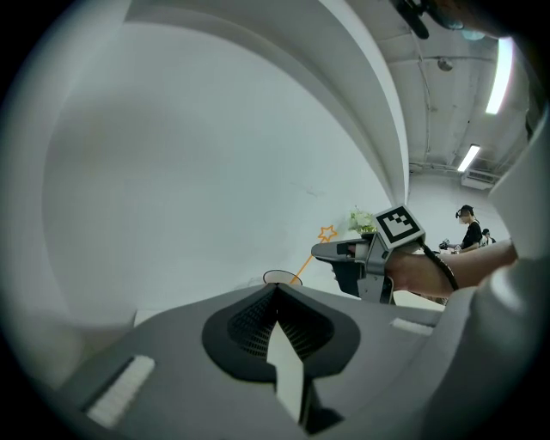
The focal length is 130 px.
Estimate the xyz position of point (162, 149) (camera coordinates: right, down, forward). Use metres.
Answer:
(-0.165, -0.103, 0.142)

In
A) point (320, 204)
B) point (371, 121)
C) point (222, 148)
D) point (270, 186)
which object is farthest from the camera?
point (371, 121)

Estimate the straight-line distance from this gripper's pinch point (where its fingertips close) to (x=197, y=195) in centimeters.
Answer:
17.9

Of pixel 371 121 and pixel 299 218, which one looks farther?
pixel 371 121

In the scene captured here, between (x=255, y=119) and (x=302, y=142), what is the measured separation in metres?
0.131

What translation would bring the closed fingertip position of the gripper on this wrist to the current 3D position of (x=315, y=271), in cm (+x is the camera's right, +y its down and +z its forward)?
(14.0, 13.5, 33.2)

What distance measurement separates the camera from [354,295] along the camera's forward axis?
0.654 ft

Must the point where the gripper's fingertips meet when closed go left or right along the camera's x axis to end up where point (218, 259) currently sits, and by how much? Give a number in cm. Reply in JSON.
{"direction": "left", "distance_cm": 11.4}

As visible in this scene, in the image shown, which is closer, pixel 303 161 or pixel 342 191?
pixel 303 161

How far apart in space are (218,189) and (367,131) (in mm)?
791

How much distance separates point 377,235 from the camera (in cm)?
16.2

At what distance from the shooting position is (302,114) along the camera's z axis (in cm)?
27.7

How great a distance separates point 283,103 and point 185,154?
0.241m

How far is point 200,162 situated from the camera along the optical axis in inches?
7.07

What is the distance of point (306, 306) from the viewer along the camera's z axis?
0.233 feet

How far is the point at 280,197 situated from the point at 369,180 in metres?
0.684

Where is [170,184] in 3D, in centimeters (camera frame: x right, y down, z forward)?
(-15.6, -5.3, 16.0)

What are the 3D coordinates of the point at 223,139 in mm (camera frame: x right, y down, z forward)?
(-88, -136, 191)

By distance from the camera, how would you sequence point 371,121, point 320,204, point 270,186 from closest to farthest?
point 270,186
point 320,204
point 371,121

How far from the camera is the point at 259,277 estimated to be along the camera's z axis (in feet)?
0.954

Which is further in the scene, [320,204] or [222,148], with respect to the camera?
[320,204]

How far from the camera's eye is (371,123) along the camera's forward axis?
456 millimetres

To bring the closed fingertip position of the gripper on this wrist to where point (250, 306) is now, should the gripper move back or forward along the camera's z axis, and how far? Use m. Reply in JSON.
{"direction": "back", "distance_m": 0.038}

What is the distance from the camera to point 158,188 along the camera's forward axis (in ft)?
0.494

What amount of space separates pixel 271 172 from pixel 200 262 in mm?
224

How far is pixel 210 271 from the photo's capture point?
8.70 inches

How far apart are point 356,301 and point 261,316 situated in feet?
0.217
